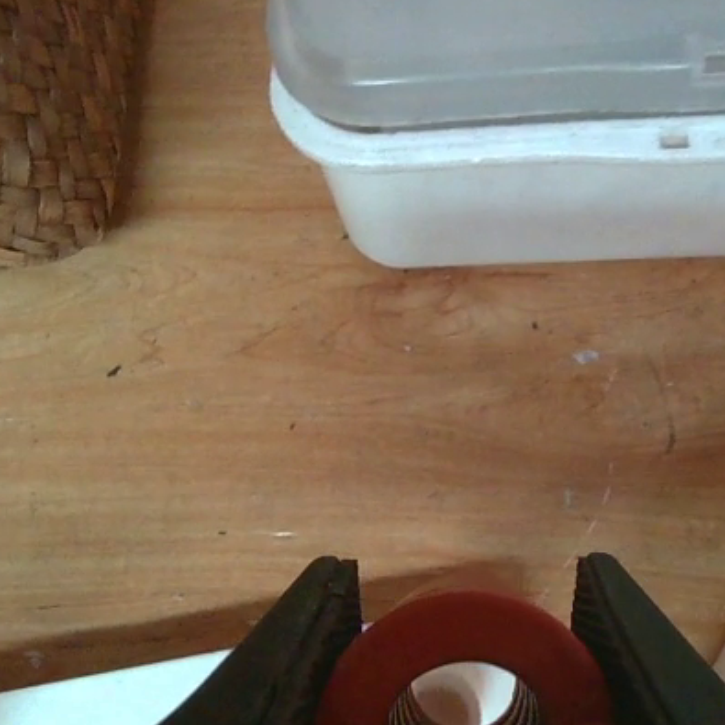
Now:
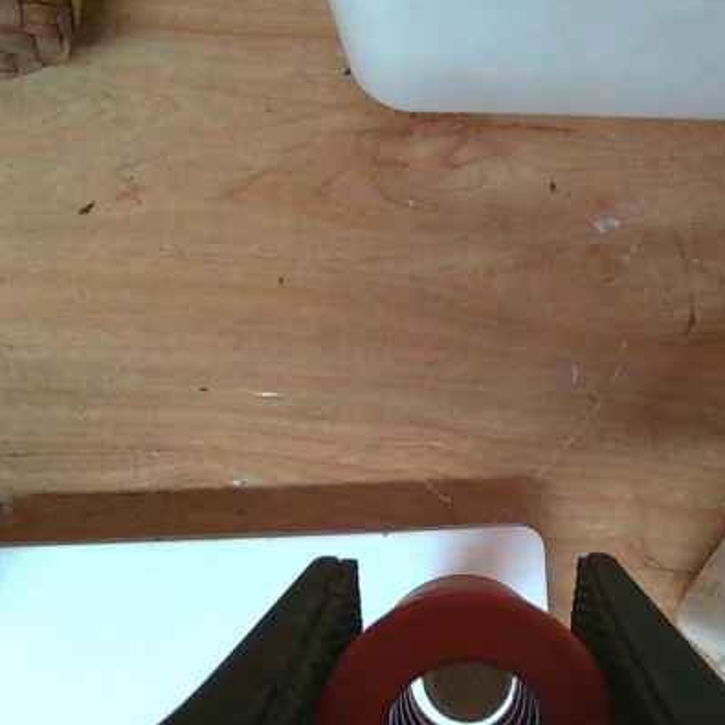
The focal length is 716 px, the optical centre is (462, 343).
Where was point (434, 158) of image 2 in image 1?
[425, 307]
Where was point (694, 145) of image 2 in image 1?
[659, 281]
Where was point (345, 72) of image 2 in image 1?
[344, 237]
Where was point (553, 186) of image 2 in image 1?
[535, 325]
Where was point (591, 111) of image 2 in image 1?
[564, 257]
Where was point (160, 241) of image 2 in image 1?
[181, 396]
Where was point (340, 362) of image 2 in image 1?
[349, 499]
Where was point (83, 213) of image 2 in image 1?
[111, 376]
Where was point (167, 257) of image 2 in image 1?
[188, 411]
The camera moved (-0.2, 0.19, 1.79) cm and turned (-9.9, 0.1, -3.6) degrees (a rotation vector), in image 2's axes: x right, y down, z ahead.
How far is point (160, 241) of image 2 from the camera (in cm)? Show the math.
Same point in image 1: (181, 396)
Lens distortion: small
With the camera's turn undone = (181, 396) rotated by (9.9, -0.1, 3.6) degrees = (179, 254)
Shift in x = 179 - 160 = 19 px
Pixels from centre = 179 - 462 = -283 px
Depth = (focal length * move right - pixels from centre * move ahead) / shift = (716 * (-0.2) - (-283) * 1.79) / 19 = (-143.2 - (-506.57)) / 19 = 363.37 / 19 = 19.1 cm
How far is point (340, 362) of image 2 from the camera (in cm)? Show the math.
Same point in image 1: (349, 499)
Lens distortion: small
With the camera's turn undone = (349, 499) rotated by (9.9, -0.1, 3.6) degrees = (345, 366)
Shift in x = 345 - 340 = 5 px, too small to triangulate
Depth ~ 18.8 cm
